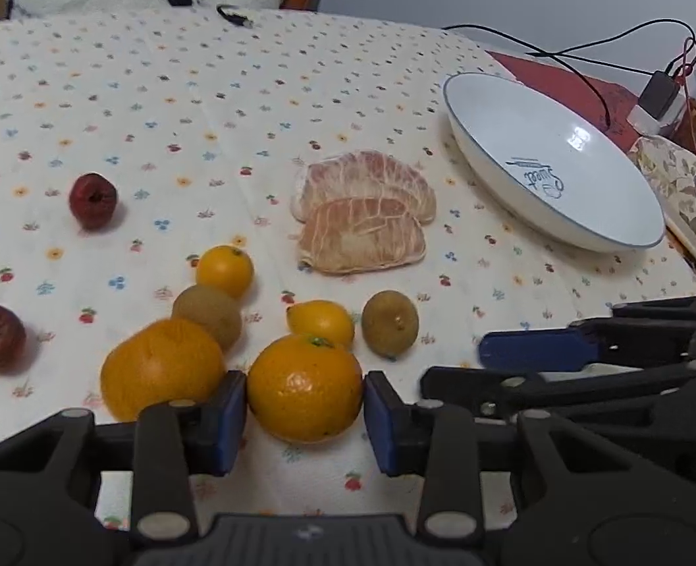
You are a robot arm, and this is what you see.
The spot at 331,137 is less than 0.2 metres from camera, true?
nope

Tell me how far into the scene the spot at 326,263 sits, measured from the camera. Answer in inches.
9.2 inches

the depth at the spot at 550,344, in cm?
19.3 centimetres

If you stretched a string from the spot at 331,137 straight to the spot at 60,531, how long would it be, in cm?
29.9 centimetres

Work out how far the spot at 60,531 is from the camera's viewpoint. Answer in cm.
5.1 centimetres

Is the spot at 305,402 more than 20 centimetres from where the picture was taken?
nope

